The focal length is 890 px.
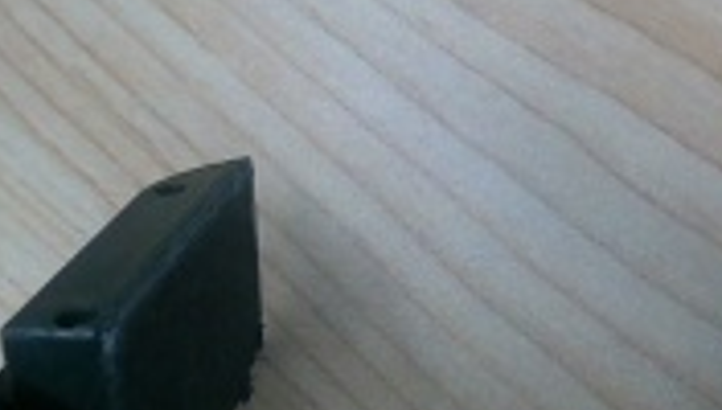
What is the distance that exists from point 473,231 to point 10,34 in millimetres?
76

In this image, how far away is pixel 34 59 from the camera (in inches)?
5.30

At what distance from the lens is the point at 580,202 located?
0.113m

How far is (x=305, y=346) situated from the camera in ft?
0.358

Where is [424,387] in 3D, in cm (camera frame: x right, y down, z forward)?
(0.8, 2.1, 10.5)

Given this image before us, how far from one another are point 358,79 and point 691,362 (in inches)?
2.29

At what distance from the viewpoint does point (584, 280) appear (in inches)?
4.24

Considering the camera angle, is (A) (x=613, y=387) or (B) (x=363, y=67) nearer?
(A) (x=613, y=387)

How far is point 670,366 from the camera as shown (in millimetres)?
102

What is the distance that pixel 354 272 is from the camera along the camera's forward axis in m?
0.113

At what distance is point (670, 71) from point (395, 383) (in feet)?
0.188

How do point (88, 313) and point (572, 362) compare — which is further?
point (572, 362)

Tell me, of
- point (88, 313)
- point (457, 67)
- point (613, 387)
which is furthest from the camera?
point (457, 67)

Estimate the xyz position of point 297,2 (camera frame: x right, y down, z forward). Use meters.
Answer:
(-0.009, -0.030, 0.133)

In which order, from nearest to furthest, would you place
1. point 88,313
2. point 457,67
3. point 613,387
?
1. point 88,313
2. point 613,387
3. point 457,67

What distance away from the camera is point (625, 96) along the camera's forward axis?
11.9cm

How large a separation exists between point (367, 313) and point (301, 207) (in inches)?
0.68

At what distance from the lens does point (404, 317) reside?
0.109 m

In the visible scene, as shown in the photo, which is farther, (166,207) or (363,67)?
(363,67)

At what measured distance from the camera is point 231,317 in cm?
8.8

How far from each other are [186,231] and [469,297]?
0.041m

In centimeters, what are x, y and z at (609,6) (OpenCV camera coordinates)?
(3.6, -2.9, 12.6)
